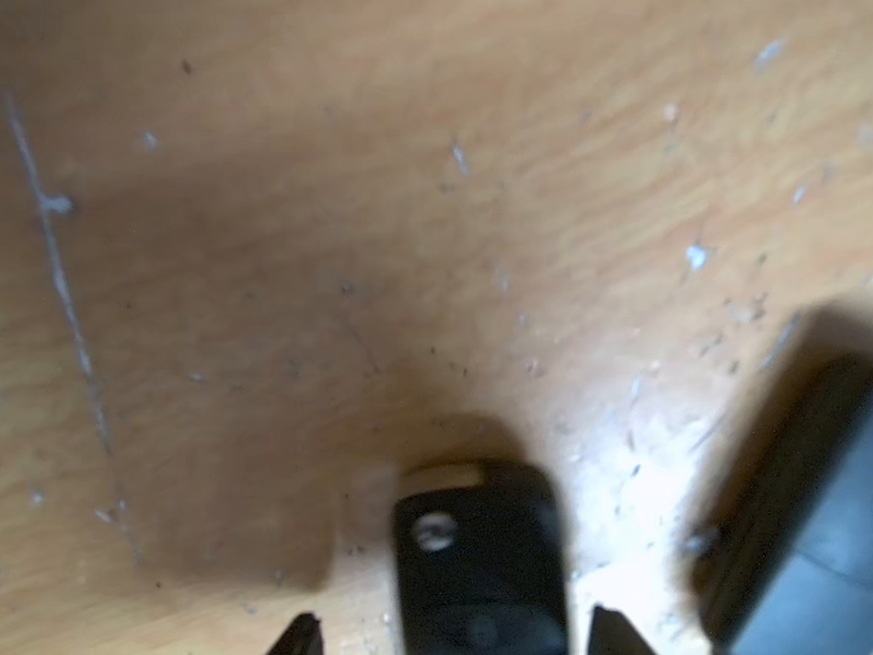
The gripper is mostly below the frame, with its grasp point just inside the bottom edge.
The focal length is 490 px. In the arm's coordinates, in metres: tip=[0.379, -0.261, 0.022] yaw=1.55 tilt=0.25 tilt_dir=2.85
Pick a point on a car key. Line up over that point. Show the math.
Car key: at (482, 597)
Spot straight below the gripper: (449, 634)
Offset right in the picture: about 0.006 m
Offset up in the picture: about 0.014 m
Picture right, in the arm's axes = (cos(yaw), sin(yaw)) = (cos(1.55), sin(1.55)) = (0.021, 1.000)
Picture up, in the arm's axes = (-sin(yaw), cos(yaw)) = (-1.000, 0.021)
Move = offset right * picture right + offset up * picture up = 0.006 * (0.021, 1.000) + 0.014 * (-1.000, 0.021) = (-0.014, 0.006) m
Goal = tip + move = (0.379, -0.261) + (-0.014, 0.006) = (0.365, -0.255) m
Distance to move = sqrt((-0.014)^2 + 0.006^2) = 0.015 m
Already lined up (within 0.02 m)? 0.015 < 0.02, so yes
